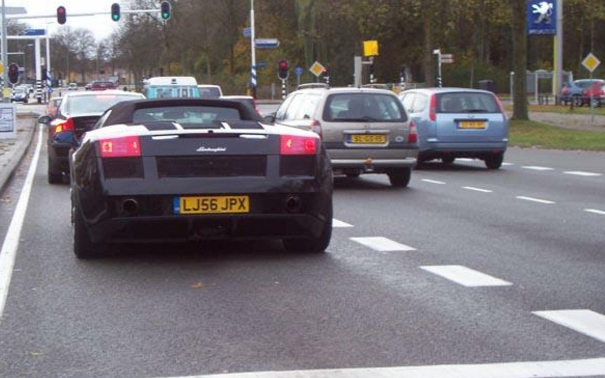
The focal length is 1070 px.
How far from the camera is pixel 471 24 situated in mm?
64930

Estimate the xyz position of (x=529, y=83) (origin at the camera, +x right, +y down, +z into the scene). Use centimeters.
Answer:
(1582, -738, 7539)

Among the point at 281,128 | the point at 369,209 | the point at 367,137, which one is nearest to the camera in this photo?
the point at 281,128

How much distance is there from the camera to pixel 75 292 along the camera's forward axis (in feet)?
25.7

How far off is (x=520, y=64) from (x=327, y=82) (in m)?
17.6

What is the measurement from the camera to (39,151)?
1228 inches

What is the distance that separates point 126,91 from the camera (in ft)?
64.6

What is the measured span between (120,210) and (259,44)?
4990cm

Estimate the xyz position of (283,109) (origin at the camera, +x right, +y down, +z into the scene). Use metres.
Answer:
(-0.36, -1.48, 20.05)

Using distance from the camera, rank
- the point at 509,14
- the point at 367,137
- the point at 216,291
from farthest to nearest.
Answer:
the point at 509,14, the point at 367,137, the point at 216,291

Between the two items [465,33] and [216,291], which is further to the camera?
[465,33]

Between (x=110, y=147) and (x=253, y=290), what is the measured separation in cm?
181

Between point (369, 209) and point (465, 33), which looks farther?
point (465, 33)

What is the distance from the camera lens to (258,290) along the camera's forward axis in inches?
312

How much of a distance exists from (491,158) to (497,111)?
3.87ft

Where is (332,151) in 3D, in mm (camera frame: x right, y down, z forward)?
(468, -590, 17033)

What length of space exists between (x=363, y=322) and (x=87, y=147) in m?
3.33

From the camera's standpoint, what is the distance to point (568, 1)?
6289cm

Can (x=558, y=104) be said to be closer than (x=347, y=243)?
No

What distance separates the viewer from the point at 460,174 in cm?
2111

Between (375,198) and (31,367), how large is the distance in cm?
1039

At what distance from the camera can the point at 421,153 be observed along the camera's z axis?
22.2 meters

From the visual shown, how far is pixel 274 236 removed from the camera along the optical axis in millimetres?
9094
